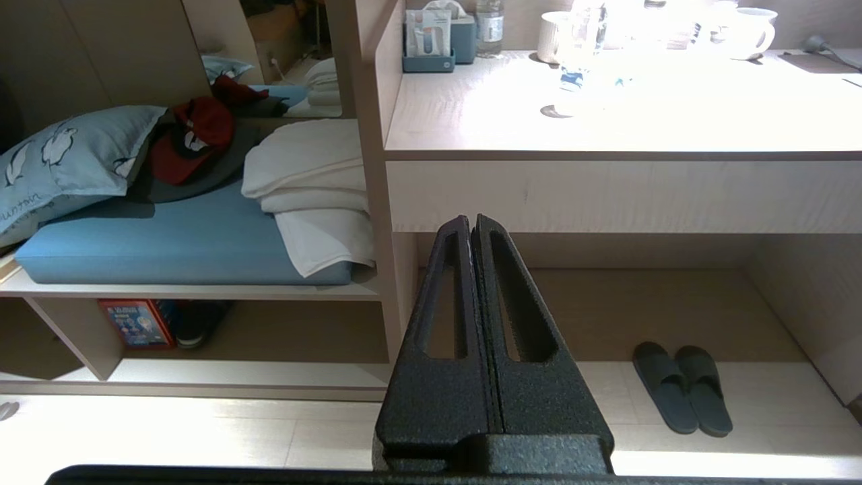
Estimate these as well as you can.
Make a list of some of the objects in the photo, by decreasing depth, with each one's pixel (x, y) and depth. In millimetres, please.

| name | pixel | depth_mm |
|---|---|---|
| black shoe | [198, 320] | 1240 |
| red box | [140, 324] | 1176 |
| gray slipper | [665, 383] | 1173 |
| light blue pillow | [214, 67] | 1152 |
| gray slipper | [706, 394] | 1151 |
| red cap | [204, 128] | 1078 |
| clear plastic bottle | [485, 19] | 998 |
| blue tissue box | [464, 35] | 965 |
| white mug | [749, 32] | 963 |
| white mug | [551, 22] | 938 |
| white folded towel | [293, 153] | 933 |
| blue cushion | [221, 236] | 926 |
| white folded towel | [280, 200] | 922 |
| light blue pillow | [71, 164] | 908 |
| white folded towel | [314, 240] | 892 |

